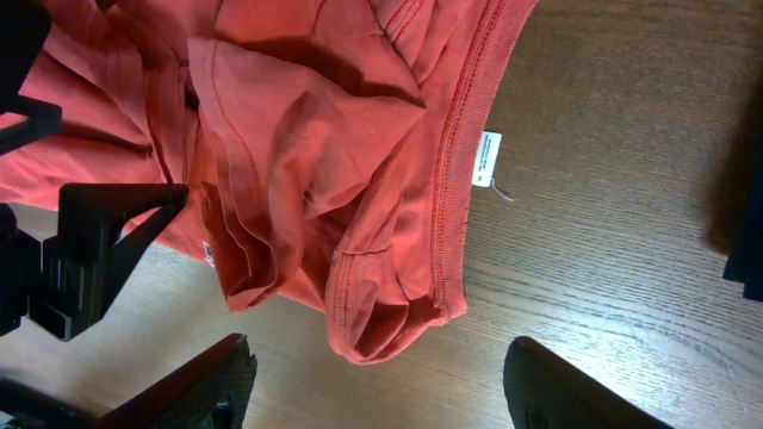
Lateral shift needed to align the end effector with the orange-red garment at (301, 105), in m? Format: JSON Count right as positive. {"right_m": -0.041}
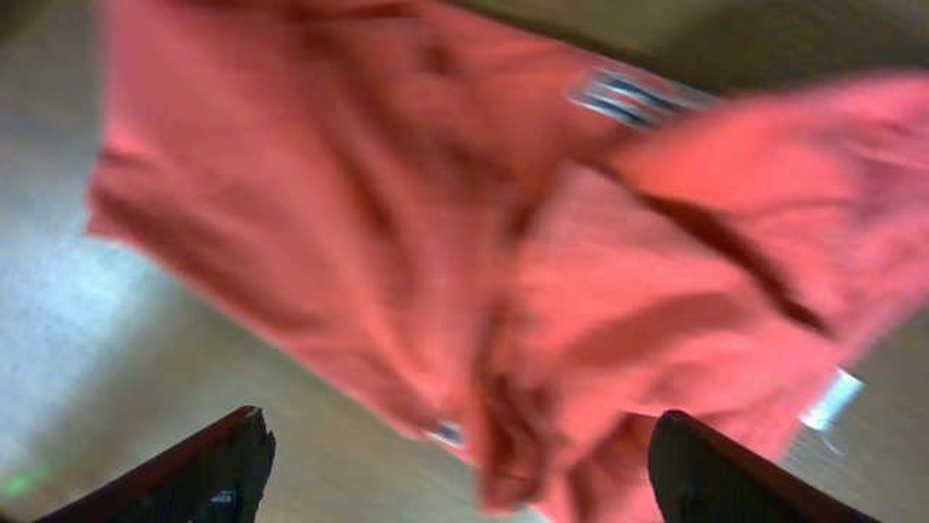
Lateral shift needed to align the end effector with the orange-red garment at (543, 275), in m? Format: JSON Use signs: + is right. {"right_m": 0.038}
